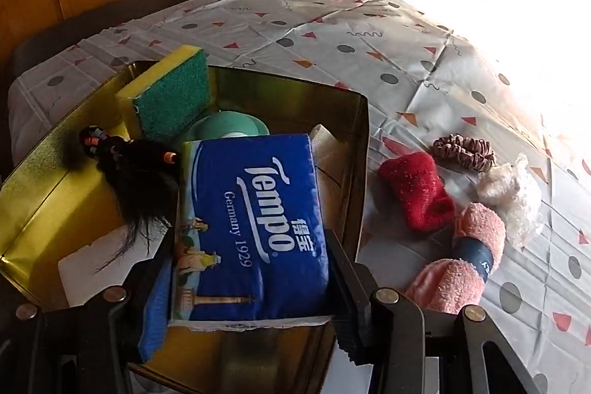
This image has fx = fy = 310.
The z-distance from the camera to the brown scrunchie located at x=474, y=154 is 274 mm.
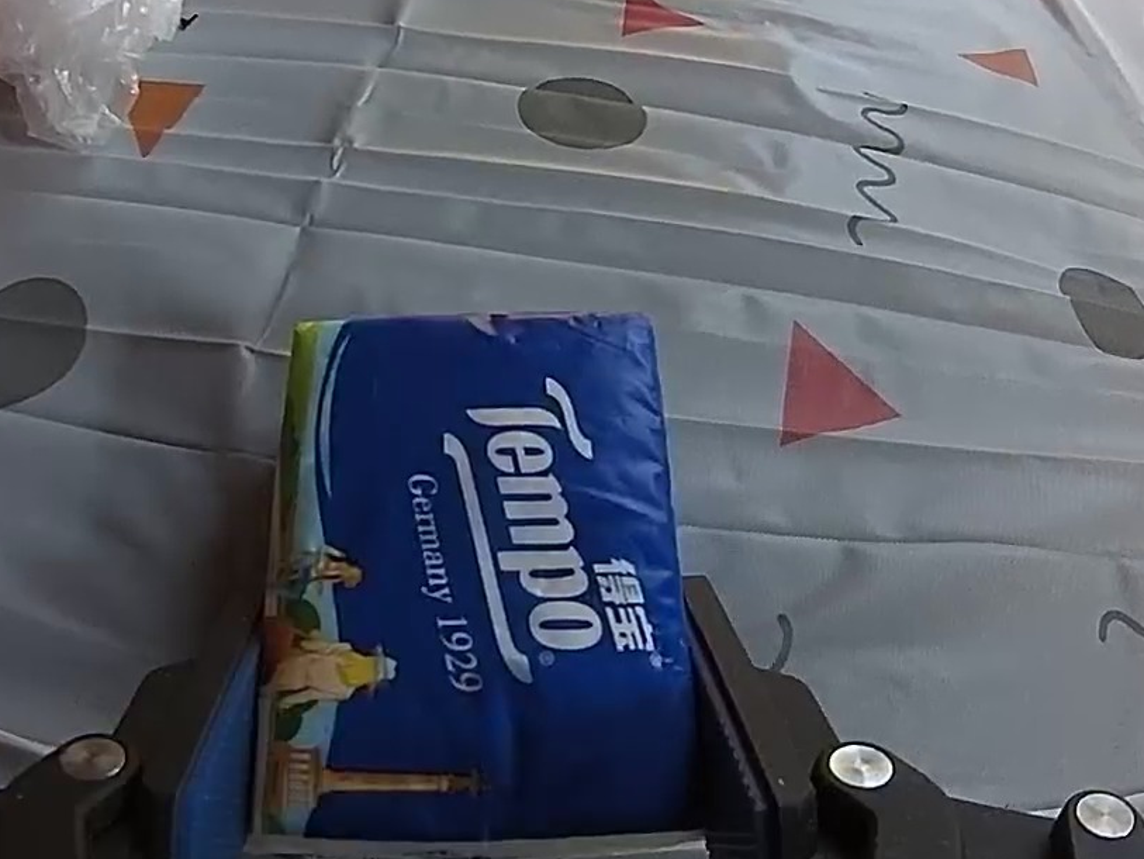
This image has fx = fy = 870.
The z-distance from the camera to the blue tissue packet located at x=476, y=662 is 95 mm.
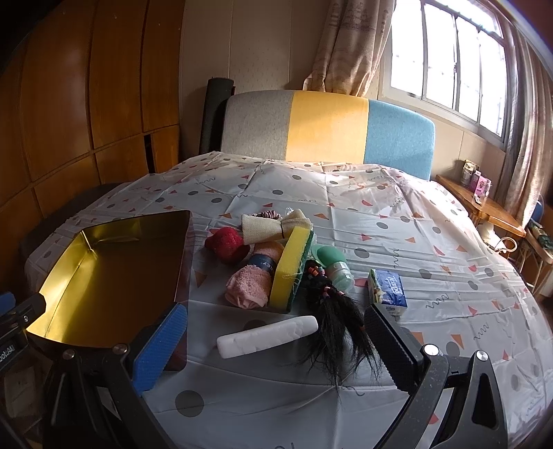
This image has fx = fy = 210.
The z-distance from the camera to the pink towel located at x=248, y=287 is 253 mm.
